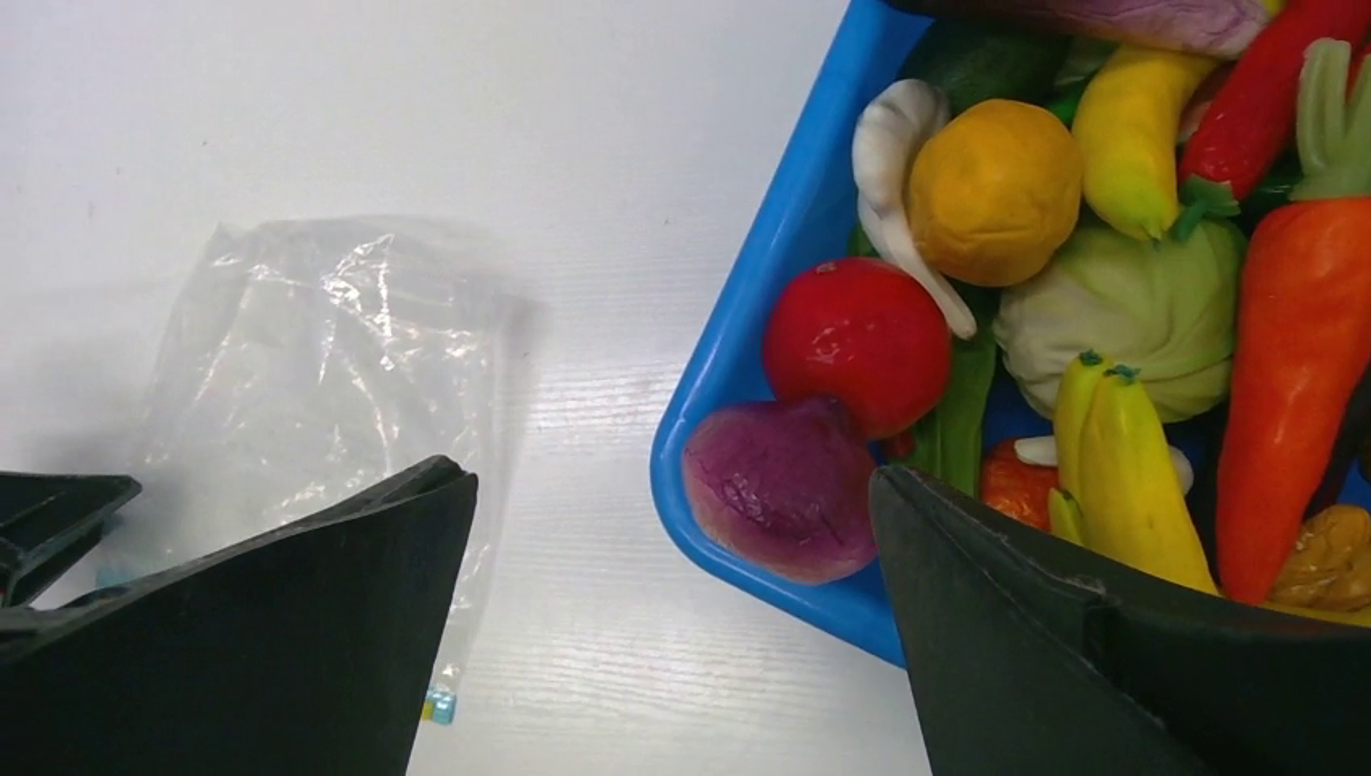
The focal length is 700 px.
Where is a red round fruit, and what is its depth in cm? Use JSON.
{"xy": [857, 340], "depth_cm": 25.5}
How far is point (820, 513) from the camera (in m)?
0.22
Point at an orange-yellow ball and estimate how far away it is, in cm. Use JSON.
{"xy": [991, 191], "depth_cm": 22.2}
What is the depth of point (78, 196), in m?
0.52
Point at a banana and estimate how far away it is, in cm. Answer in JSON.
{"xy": [1132, 485], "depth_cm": 21.2}
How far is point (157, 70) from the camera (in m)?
0.51
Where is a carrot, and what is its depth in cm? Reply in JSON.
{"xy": [1302, 356], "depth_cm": 22.9}
